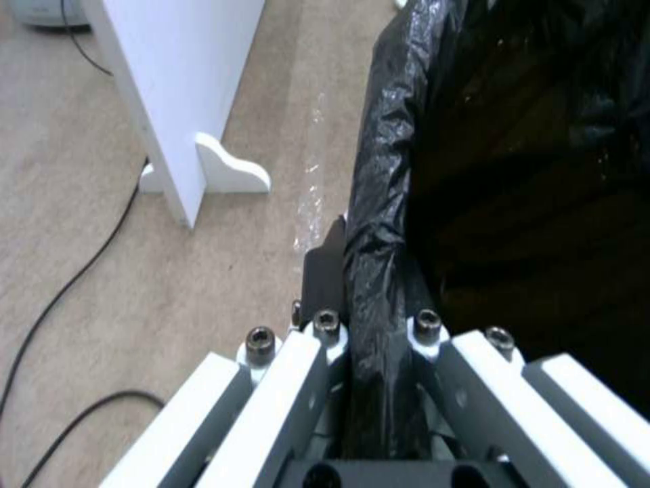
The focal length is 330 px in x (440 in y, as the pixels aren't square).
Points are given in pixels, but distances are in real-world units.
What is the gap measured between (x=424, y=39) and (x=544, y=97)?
9.0 cm

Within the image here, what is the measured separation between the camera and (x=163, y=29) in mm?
534

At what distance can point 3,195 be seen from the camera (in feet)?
2.44

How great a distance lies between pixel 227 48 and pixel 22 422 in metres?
0.68

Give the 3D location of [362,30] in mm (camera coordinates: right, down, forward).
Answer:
(116, -511, 1055)

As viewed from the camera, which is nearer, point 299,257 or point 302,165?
point 299,257

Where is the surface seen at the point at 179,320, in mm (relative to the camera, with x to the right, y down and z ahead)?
(-261, 101, 585)

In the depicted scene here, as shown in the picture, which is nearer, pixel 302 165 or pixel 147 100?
pixel 147 100

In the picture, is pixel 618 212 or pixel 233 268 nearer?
pixel 618 212

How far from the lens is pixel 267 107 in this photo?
87.2 cm

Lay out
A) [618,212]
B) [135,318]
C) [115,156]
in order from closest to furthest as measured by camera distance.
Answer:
[618,212]
[135,318]
[115,156]

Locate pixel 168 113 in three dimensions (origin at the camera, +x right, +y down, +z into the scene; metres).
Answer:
(-0.267, -0.166, 0.558)

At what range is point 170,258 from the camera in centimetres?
64.8

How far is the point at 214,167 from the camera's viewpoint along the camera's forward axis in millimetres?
685

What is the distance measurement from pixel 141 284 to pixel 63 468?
24.0 cm

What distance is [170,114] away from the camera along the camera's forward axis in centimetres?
56.2

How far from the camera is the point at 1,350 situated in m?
0.57

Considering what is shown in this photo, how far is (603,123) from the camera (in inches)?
6.91

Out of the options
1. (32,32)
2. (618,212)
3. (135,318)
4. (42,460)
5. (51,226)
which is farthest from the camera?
(32,32)

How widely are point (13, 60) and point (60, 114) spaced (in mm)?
333

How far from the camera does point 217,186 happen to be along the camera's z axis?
28.22 inches

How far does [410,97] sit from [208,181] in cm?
65.6
